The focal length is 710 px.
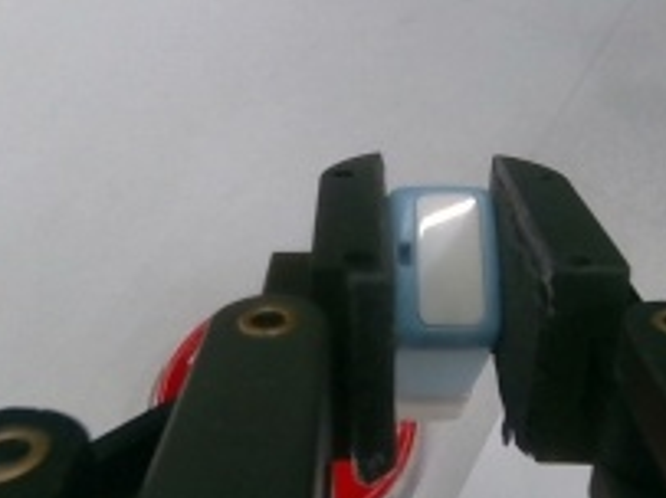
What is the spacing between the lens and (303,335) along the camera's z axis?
3.03 inches

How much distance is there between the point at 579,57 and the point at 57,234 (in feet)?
0.781

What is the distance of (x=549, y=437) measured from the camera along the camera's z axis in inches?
3.48

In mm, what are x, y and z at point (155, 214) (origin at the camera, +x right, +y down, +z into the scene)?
(-63, -12, 261)

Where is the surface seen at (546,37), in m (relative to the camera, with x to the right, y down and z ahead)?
(0.102, -0.100, 0.336)

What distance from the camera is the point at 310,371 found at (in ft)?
0.234

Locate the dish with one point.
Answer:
[182,365]

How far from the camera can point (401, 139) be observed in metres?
0.291

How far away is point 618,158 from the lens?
292mm

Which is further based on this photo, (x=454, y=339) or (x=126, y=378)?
(x=126, y=378)

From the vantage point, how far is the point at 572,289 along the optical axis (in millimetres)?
81

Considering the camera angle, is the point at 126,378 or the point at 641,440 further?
the point at 126,378

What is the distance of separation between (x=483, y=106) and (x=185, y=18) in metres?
0.137

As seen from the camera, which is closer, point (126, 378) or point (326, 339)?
point (326, 339)

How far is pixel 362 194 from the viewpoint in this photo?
105 millimetres

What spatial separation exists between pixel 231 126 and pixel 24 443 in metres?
0.234

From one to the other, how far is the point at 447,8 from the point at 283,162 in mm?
128

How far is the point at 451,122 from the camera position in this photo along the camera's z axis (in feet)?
0.979
